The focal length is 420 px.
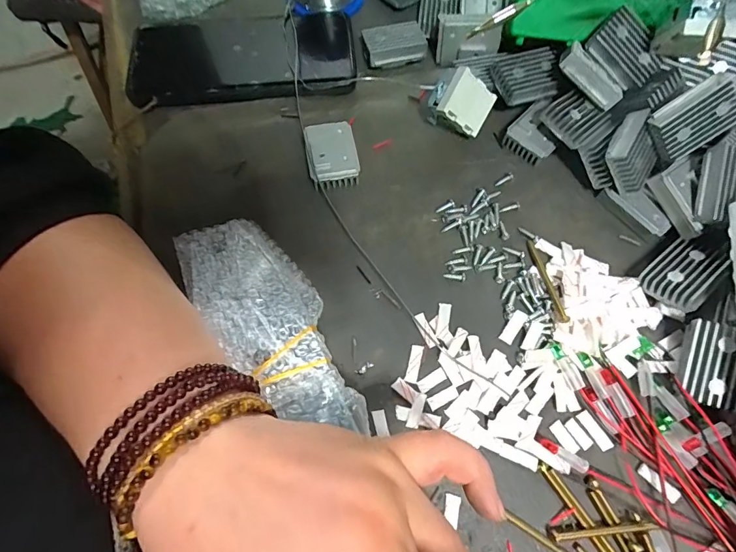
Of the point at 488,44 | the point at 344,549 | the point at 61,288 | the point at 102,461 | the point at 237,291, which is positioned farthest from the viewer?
the point at 488,44

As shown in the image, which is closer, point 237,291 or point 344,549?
point 344,549

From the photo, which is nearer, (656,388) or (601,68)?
(656,388)

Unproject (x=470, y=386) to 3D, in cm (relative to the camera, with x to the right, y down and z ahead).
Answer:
(5.8, 6.2, 23.5)

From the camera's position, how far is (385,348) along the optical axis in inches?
9.62

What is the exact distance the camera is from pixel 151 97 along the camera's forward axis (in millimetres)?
292

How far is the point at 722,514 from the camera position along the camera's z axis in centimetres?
21.2

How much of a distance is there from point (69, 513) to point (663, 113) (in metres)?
0.37

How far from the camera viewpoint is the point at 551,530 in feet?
0.70

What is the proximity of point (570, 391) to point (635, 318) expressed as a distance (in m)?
0.06

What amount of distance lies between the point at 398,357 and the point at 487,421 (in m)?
0.06

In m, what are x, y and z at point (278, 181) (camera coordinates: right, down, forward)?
(-0.062, -0.066, 0.289)

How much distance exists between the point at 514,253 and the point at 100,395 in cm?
23.1

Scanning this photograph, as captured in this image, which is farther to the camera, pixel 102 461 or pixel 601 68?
pixel 601 68

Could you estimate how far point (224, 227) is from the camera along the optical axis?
25.3 cm

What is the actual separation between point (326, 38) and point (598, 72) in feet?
0.70

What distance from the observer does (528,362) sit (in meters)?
0.24

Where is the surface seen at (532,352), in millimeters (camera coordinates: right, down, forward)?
(95, 44, 242)

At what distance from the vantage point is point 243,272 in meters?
0.24

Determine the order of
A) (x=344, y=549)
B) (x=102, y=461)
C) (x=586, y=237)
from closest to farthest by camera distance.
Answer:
(x=344, y=549), (x=102, y=461), (x=586, y=237)

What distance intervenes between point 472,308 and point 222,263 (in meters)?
0.15

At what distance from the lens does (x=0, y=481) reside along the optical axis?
15.8cm

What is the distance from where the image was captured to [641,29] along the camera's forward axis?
0.28 m
